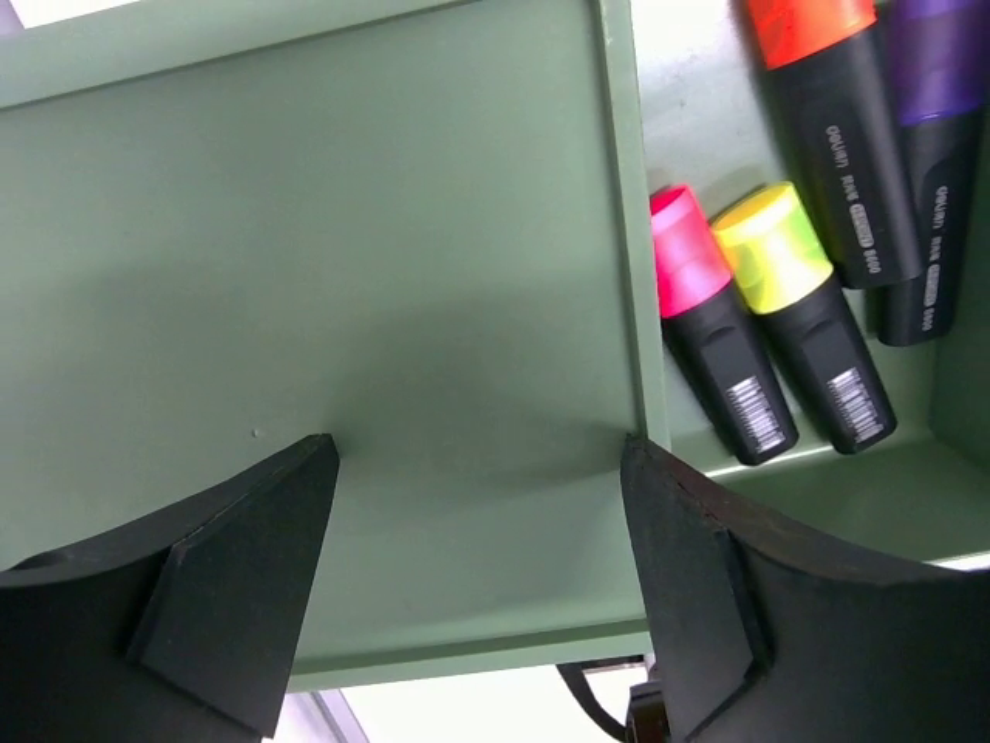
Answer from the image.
Are you pointing at the pink highlighter located at (709, 332) closely enough that the miss is under 3 centimeters?
1. No 2. Yes
Answer: 1
Are you pointing at the yellow highlighter located at (768, 240) closely enough that the miss is under 4 centimeters?
1. Yes 2. No
Answer: 2
which closer to fingertip, the purple highlighter located at (936, 42) or the chunky orange-capped highlighter located at (795, 30)
1. the purple highlighter 2. the chunky orange-capped highlighter
Answer: 2
How far does the hand need to go straight ahead to be even with the pink highlighter located at (709, 332)?
1. 5.2 centimeters 2. 2.5 centimeters
Answer: 1
Tell me the along-axis distance from the gripper's tips to the yellow highlighter located at (768, 240).
1. 11.1 centimeters 2. 6.5 centimeters
Answer: 2
